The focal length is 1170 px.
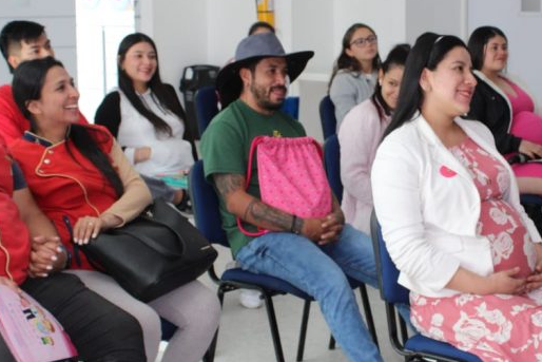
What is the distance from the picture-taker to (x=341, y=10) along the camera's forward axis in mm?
11875

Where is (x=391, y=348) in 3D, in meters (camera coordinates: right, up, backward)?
(0.49, -0.68, -4.73)

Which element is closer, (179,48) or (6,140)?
(6,140)

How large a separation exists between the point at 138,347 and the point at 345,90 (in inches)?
137

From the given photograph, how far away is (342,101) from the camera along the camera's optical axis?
257 inches

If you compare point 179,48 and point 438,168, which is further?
point 179,48

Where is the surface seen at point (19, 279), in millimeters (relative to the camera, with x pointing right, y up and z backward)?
(-702, -274, -3372)

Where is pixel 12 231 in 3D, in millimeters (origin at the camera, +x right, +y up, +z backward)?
(-719, -141, -3354)

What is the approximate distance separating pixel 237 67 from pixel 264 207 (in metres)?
0.60

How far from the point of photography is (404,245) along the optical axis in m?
3.23

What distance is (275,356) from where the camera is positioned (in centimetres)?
435

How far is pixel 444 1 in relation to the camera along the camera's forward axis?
10.9 metres

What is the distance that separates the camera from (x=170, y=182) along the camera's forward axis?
18.3 feet

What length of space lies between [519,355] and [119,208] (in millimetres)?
1396

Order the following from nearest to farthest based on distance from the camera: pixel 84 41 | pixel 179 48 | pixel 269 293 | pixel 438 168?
pixel 438 168 < pixel 269 293 < pixel 179 48 < pixel 84 41

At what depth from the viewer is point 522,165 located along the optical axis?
220 inches

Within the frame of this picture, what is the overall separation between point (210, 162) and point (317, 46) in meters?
7.78

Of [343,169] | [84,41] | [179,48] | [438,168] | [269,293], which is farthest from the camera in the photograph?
[84,41]

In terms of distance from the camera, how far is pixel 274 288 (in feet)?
13.1

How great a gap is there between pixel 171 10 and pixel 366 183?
26.8 ft

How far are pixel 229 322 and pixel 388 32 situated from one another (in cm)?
636

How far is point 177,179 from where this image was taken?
561cm
